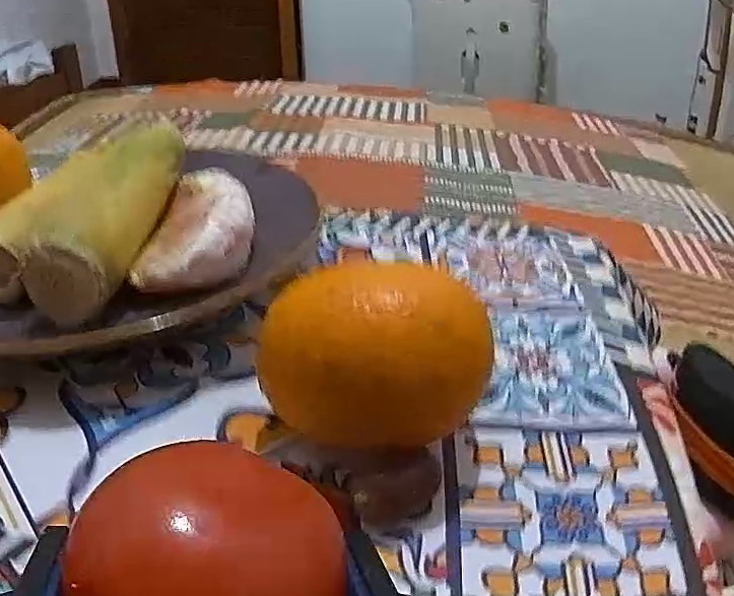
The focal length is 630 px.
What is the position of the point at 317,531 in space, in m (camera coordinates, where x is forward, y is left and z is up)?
(0.100, 0.007, -0.039)

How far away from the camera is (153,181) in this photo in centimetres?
24.3

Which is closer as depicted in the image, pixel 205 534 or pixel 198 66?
pixel 205 534

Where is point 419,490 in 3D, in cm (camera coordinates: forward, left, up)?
(15.6, -1.5, -4.8)

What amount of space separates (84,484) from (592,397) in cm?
16.6

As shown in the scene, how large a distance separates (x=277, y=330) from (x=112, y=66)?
2.971 m

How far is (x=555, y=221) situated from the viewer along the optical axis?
780 millimetres

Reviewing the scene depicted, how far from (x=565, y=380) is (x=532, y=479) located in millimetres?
50

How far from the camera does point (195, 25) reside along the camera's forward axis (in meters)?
2.545

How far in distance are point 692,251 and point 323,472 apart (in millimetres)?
757

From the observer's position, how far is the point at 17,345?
16.7cm

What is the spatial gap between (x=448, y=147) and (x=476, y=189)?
0.555 feet

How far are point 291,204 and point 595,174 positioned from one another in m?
0.806

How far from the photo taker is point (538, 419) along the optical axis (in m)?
0.196

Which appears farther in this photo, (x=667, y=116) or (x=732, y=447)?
(x=667, y=116)

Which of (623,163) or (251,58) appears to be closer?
(623,163)

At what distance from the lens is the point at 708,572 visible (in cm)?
14.6

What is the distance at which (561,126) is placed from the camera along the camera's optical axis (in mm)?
1165

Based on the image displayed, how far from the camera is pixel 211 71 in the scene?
8.717 ft

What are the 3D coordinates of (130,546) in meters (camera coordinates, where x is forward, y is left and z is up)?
(0.084, 0.035, -0.037)

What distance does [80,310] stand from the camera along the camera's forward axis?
0.656 ft

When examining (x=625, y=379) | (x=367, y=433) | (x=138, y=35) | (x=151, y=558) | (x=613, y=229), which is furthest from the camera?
(x=138, y=35)

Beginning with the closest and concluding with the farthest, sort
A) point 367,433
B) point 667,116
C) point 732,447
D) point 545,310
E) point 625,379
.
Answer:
point 367,433
point 625,379
point 545,310
point 732,447
point 667,116
